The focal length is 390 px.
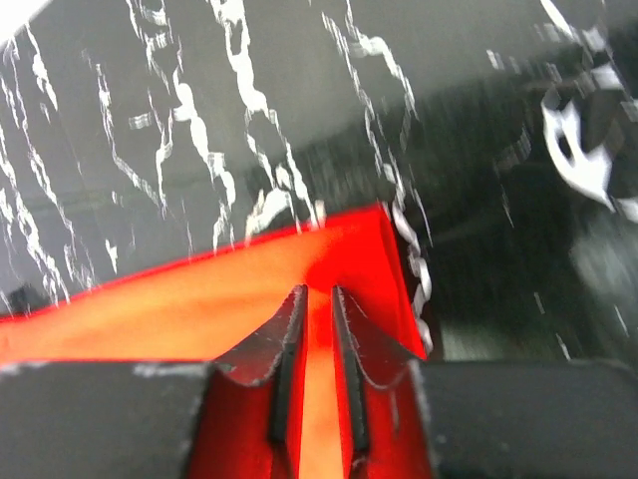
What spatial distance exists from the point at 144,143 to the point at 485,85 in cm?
15.3

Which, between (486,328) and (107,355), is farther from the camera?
(107,355)

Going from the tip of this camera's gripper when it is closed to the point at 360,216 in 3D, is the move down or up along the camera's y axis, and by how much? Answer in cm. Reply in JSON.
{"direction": "up", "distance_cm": 3.0}

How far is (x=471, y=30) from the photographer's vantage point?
0.113m

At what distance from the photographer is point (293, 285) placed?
0.162m

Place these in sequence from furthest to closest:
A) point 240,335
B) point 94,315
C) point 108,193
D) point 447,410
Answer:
point 94,315 > point 108,193 > point 240,335 > point 447,410

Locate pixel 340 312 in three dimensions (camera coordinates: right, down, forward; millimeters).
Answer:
(5, 21, 117)

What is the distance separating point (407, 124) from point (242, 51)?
0.235 feet

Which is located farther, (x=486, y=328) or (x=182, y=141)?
(x=182, y=141)

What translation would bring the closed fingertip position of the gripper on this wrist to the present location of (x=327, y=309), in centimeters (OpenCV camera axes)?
(0.4, 0.7, 0.7)

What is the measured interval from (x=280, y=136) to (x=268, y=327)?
80 millimetres

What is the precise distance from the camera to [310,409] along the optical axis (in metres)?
0.169

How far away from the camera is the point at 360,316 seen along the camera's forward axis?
0.366 feet

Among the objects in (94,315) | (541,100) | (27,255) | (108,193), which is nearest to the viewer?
(541,100)

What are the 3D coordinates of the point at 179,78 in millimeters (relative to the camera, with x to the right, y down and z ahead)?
(-62, -71, 167)

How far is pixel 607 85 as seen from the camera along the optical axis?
102mm

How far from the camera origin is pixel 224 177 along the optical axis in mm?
170

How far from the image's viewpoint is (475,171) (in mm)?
122

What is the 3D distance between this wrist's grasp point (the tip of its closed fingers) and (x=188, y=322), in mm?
85

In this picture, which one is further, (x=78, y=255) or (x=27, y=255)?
(x=27, y=255)

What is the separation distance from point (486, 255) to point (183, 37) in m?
0.147

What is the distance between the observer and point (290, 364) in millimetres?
82

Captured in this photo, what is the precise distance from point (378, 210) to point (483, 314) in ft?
0.167

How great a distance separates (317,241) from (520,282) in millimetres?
73

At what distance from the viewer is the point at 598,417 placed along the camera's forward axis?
0.031 metres

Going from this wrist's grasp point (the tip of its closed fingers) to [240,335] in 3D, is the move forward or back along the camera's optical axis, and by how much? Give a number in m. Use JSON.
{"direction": "forward", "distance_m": 0.034}

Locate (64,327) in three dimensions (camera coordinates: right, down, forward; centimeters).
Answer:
(-17.2, 5.6, 25.6)
